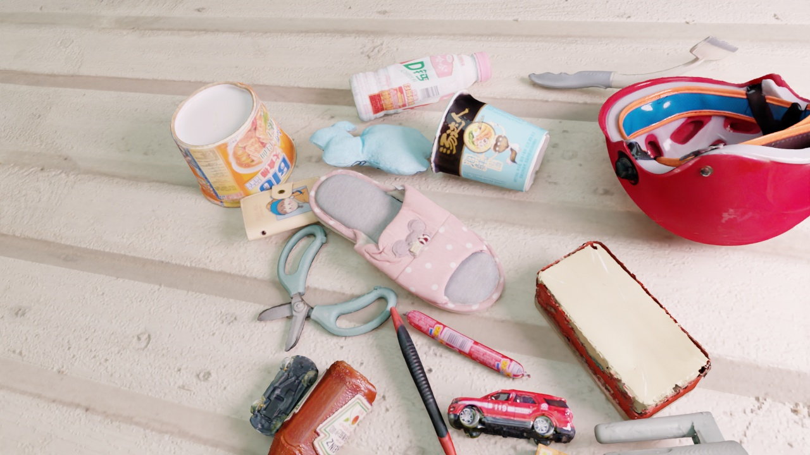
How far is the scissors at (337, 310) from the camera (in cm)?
70.1
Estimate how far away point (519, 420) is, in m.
0.54
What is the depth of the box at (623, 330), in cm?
57.3
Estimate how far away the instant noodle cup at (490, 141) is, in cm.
71.2
